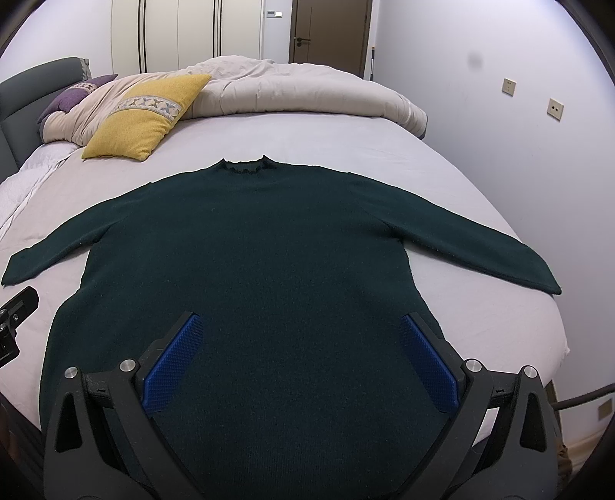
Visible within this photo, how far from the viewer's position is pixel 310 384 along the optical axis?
21.0 cm

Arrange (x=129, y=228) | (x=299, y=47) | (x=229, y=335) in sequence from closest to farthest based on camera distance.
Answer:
(x=229, y=335)
(x=129, y=228)
(x=299, y=47)

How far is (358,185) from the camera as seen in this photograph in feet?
1.50

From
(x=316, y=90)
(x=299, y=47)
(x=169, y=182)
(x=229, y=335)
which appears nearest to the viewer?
(x=229, y=335)

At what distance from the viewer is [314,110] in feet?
2.71

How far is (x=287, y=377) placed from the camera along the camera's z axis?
21.4cm

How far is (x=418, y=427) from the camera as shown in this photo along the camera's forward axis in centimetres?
16.9

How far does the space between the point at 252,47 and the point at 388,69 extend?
1.34m

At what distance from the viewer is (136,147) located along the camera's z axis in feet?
1.83

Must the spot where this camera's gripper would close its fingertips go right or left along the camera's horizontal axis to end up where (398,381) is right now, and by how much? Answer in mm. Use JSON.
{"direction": "right", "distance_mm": 102}

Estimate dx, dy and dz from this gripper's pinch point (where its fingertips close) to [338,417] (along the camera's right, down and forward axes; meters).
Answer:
(0.035, 0.128, 0.056)

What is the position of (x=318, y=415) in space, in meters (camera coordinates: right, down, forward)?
(0.016, 0.162, 0.186)

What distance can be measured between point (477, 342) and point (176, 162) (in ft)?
2.43

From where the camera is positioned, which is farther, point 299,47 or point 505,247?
point 299,47

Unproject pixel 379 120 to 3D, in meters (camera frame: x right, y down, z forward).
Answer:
(0.327, -0.533, 0.849)

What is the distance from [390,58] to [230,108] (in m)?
1.98

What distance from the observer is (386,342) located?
24.4 centimetres

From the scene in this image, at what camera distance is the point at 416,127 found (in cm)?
96.3

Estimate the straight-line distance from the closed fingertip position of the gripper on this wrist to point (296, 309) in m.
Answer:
0.14

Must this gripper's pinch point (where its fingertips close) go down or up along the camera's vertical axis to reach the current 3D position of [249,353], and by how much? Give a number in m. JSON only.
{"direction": "down", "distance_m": 0.075}

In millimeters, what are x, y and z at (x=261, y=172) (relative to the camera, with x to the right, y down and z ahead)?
(-83, -157, 472)

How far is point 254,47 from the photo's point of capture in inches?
63.03

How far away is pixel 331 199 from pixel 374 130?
51.1cm

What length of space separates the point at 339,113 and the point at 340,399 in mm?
952

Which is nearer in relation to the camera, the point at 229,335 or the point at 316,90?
the point at 229,335

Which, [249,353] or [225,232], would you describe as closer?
[249,353]

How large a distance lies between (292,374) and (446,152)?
1.62 metres
